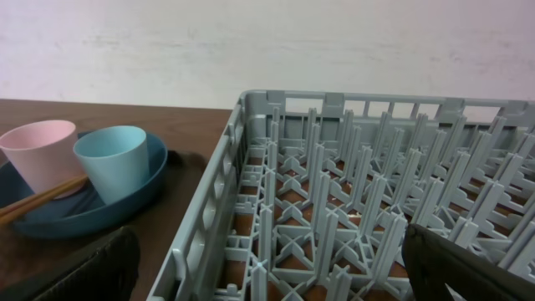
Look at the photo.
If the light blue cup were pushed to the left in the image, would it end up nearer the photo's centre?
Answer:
No.
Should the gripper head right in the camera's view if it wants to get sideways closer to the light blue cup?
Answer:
No.
